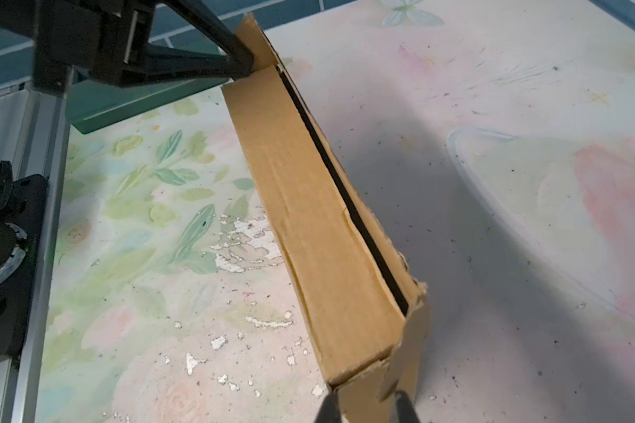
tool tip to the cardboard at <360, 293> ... 0.053 m
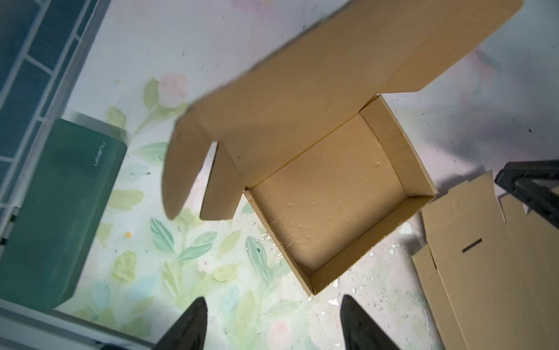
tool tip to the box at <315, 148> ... 0.222 m
